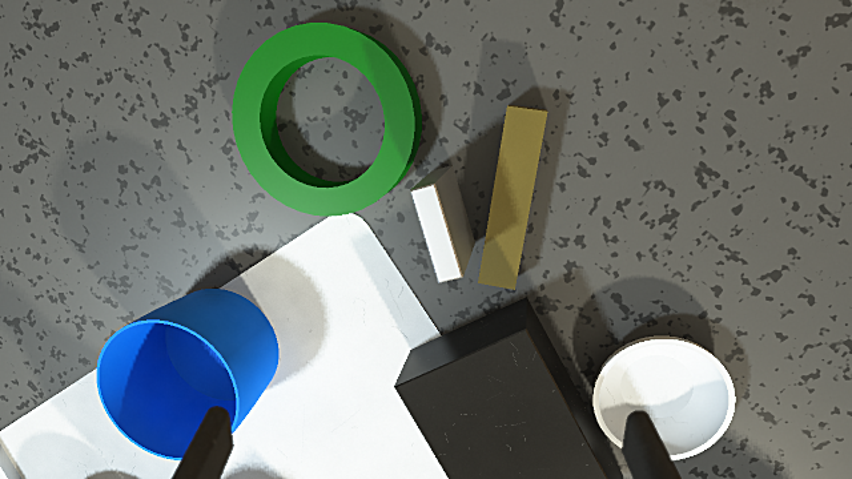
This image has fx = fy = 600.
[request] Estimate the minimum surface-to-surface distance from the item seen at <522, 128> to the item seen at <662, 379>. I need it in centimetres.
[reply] Around 7 centimeters.
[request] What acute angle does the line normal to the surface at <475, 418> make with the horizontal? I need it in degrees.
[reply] Around 90 degrees.
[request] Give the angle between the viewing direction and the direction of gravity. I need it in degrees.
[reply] Around 17 degrees.
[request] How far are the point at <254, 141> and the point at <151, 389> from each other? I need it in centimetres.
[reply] Around 19 centimeters.
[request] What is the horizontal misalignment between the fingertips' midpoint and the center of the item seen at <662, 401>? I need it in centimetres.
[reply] Around 15 centimeters.
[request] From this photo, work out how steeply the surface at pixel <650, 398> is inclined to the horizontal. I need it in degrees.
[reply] Around 0 degrees.
